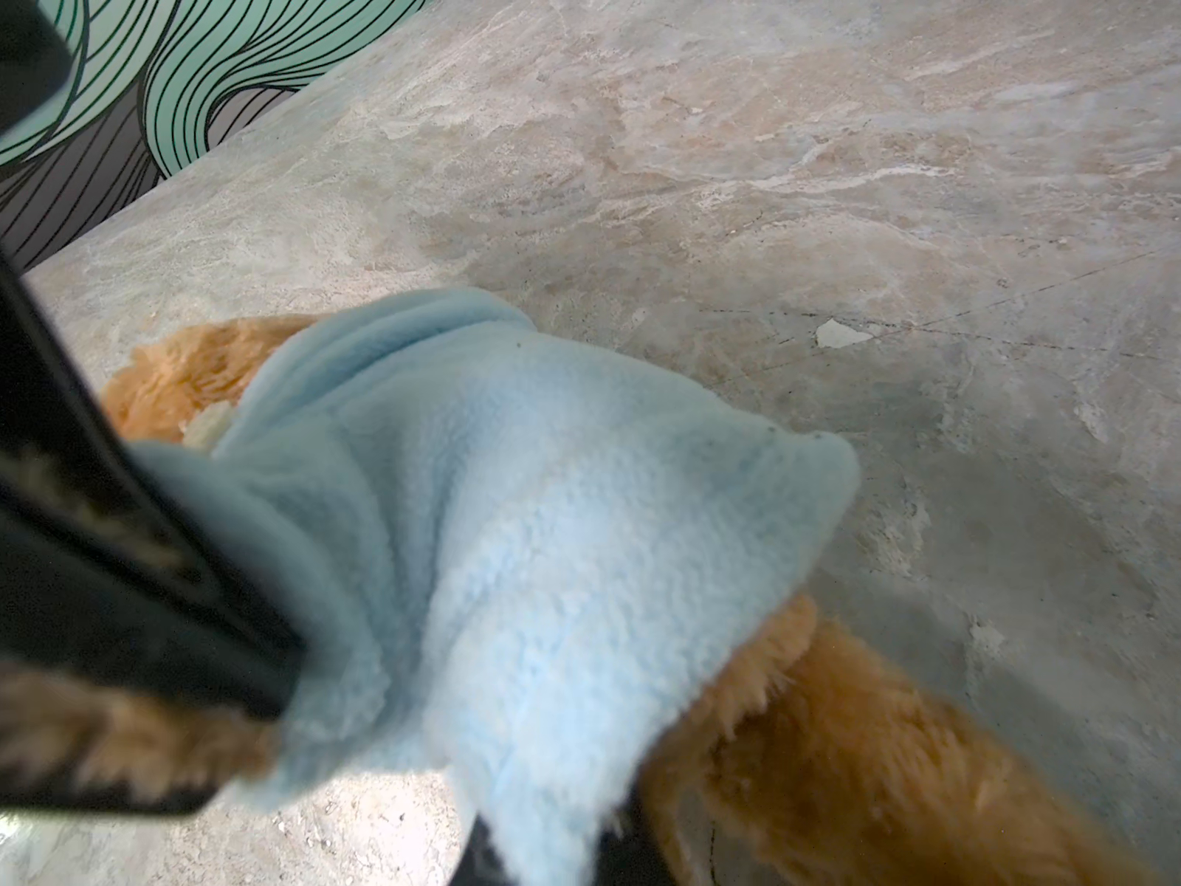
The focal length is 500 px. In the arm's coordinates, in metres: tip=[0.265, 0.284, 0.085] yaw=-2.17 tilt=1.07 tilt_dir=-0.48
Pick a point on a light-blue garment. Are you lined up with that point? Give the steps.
Light-blue garment: at (520, 527)
Going straight down, the gripper lands at: (607, 748)
Gap right in the picture ≈ 0.005 m, after correcting for the viewing angle (in raw pixels, the point is left of the landing spot)
Gap up in the picture ≈ 0.019 m
Picture right, in the arm's axes = (cos(yaw), sin(yaw)) = (cos(-2.17), sin(-2.17)) = (-0.564, -0.826)
Picture up, in the arm's axes = (-sin(yaw), cos(yaw)) = (0.826, -0.564)
Move = gap right × picture right + gap up × picture up = 0.005 × (-0.564, -0.826) + 0.019 × (0.826, -0.564) = (0.013, -0.015) m
New position = tip + move = (0.265, 0.284) + (0.013, -0.015) = (0.278, 0.269) m
Length of the move = √(0.013² + (-0.015)²) = 0.01985 m
Lined up (within 0.02 m)? 0.01985 < 0.02, so yes
